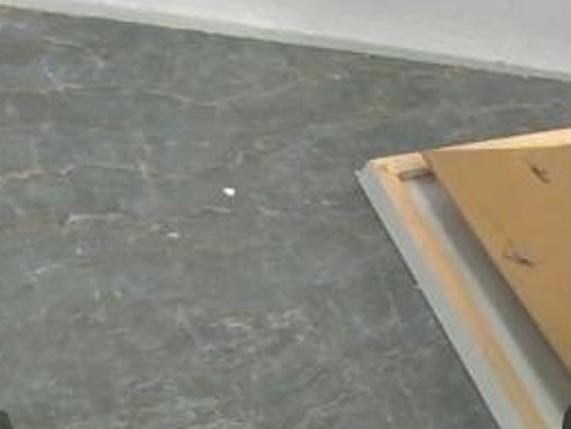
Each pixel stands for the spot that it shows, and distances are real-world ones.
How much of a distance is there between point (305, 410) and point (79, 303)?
0.140 m

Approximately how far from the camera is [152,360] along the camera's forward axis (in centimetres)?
52.0

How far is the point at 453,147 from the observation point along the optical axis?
70.7 cm

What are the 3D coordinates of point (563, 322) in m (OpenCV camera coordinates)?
(0.179, 0.071, 0.605)

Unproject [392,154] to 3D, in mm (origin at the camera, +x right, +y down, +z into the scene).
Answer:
(77, -41, 684)

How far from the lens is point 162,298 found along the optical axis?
54.7cm

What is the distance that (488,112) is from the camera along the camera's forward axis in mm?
746

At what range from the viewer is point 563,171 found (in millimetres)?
705

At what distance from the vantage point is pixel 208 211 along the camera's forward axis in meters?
0.600

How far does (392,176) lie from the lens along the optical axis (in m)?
0.653

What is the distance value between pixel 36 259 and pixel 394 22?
1.189 ft

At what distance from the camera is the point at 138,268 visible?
1.824 feet

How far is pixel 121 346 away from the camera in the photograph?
1.705ft

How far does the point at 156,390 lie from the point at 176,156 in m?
0.173

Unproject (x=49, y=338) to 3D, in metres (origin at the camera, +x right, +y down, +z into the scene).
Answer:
(-0.128, 0.068, 0.510)

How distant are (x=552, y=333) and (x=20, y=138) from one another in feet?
1.163

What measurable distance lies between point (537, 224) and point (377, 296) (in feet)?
0.453
